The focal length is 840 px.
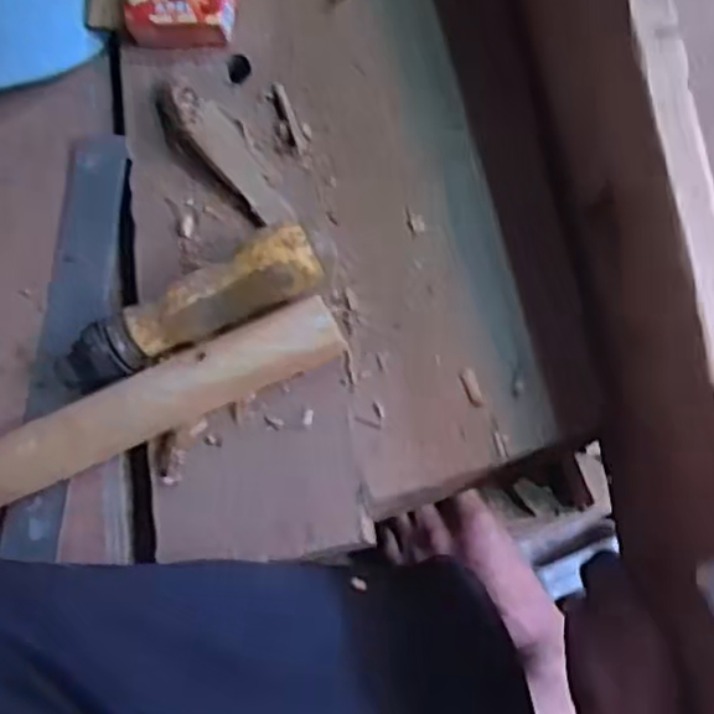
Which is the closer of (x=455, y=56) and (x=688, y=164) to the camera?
(x=688, y=164)

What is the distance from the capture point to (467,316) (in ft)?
1.302

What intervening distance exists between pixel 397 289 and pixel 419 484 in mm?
95

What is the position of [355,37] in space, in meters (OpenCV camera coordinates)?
(0.000, -0.172, 0.447)

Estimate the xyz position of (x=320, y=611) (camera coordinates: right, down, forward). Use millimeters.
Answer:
(-15, 111, 374)

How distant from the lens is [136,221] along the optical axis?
43.2cm

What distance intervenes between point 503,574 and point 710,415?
251 mm

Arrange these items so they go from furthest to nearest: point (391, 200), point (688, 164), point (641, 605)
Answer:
1. point (391, 200)
2. point (641, 605)
3. point (688, 164)

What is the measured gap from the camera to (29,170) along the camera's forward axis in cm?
44.6

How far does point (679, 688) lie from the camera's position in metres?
0.344

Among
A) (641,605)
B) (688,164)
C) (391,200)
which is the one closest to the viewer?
(688,164)

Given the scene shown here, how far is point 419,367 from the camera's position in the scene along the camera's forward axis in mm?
392

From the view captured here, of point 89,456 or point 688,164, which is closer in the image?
point 688,164

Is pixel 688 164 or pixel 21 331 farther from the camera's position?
pixel 21 331

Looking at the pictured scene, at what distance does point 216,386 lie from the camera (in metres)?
0.392

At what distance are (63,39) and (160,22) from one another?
0.060 metres

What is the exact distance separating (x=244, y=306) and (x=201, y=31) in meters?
0.159

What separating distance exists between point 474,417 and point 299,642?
12.2 cm

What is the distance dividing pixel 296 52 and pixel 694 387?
27.4 centimetres

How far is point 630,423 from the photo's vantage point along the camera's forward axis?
371mm

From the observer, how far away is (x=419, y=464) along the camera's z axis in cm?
38.1

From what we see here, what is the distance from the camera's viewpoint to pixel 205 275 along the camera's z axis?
0.389 meters

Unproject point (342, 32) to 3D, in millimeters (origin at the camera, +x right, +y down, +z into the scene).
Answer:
(-7, -176, 449)
